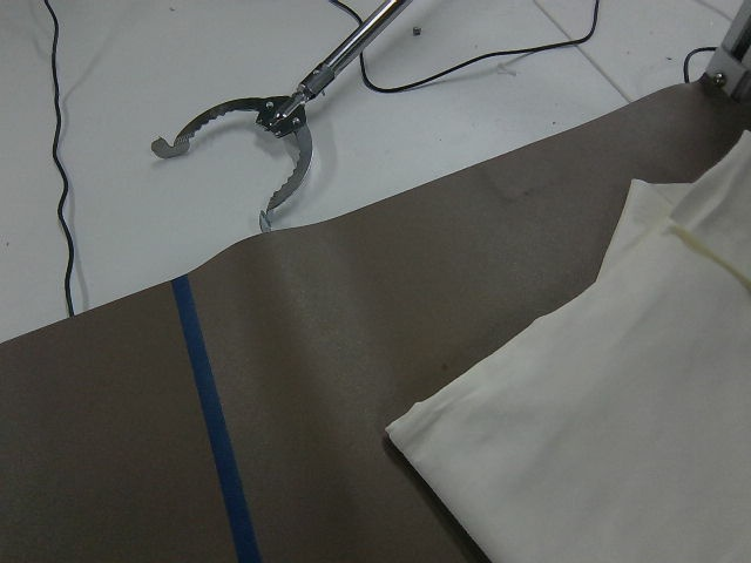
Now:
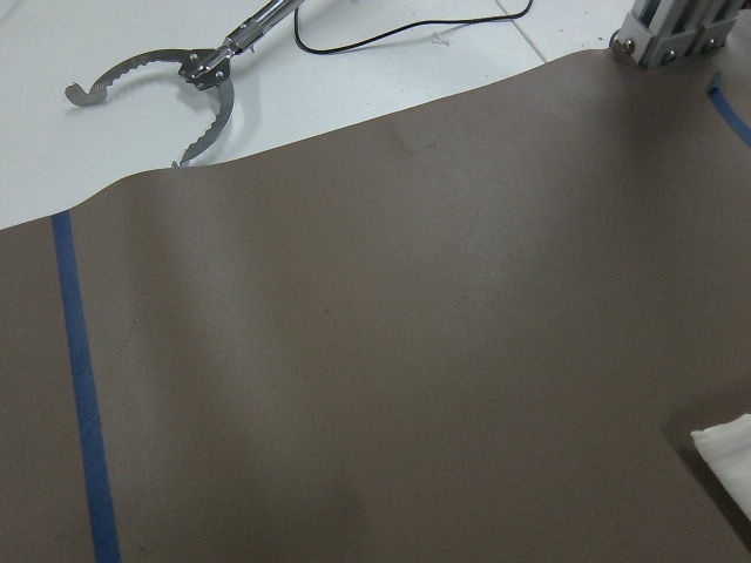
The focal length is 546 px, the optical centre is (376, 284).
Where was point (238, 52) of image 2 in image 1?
[312, 97]
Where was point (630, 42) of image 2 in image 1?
[721, 76]
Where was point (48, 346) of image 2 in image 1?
[184, 410]
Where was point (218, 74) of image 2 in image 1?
[295, 121]
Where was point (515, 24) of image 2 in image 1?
[580, 49]
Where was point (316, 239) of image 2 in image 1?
[425, 294]
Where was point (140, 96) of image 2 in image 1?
[220, 146]
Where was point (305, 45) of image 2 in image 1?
[373, 84]
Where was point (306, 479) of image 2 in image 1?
[445, 537]
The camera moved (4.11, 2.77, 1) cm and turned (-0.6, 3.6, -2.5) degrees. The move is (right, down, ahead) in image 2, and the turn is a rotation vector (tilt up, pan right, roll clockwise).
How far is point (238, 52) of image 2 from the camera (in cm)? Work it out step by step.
Same point in image 1: (312, 97)
Lens distortion: small
With the camera's turn undone = (312, 97) rotated by (0.6, -3.6, 2.5) degrees = (285, 85)
Shift in x = 285 - 238 = 47 px
Pixels from centre = 285 - 376 = -91 px
Depth = (focal length * move right - pixels from centre * move ahead) / shift = (546 * 4.11 - (-91) * 1) / 47 = (2244.06 - (-91)) / 47 = 2335.06 / 47 = 49.7 cm
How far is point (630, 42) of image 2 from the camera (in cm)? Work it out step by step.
Same point in image 1: (721, 76)
Lens distortion: small
With the camera's turn undone = (721, 76) rotated by (0.6, -3.6, 2.5) degrees = (684, 91)
Shift in x = 684 - 630 = 54 px
Pixels from centre = 684 - 376 = 308 px
Depth = (focal length * move right - pixels from centre * move ahead) / shift = (546 * 4.11 - 308 * 1) / 54 = (2244.06 - 308) / 54 = 1936.06 / 54 = 35.9 cm
